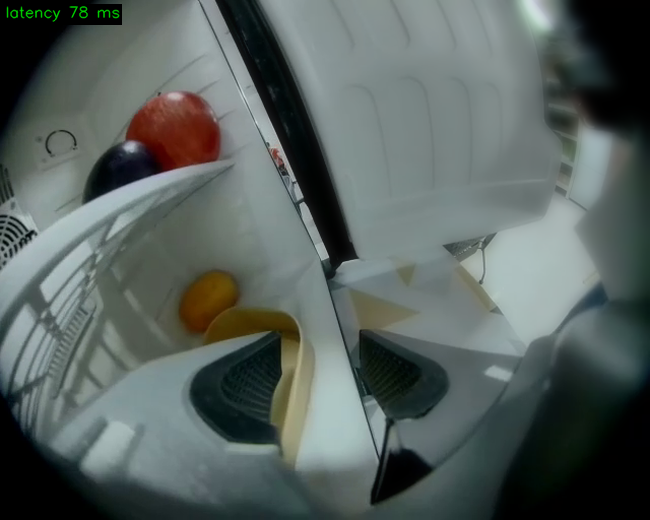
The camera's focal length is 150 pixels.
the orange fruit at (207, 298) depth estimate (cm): 17.4
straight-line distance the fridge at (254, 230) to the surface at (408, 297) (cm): 23.5
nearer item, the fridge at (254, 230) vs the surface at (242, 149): surface at (242, 149)
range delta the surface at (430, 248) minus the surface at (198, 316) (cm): 8.8
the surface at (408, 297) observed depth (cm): 20.6
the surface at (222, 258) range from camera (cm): 19.9
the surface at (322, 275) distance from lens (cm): 21.2
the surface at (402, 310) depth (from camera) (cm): 19.7
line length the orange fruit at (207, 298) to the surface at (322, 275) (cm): 16.2
